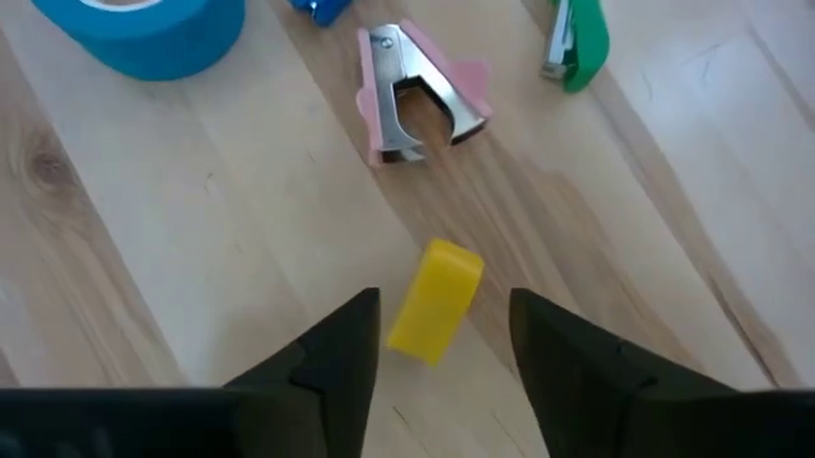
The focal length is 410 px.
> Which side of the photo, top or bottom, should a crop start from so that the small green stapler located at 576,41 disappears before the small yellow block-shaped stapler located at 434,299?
top
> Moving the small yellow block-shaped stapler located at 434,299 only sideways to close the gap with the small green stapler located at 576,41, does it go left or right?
right
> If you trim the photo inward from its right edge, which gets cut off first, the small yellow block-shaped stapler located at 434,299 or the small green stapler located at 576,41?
the small green stapler
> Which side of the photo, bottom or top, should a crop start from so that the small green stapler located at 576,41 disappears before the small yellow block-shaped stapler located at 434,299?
top
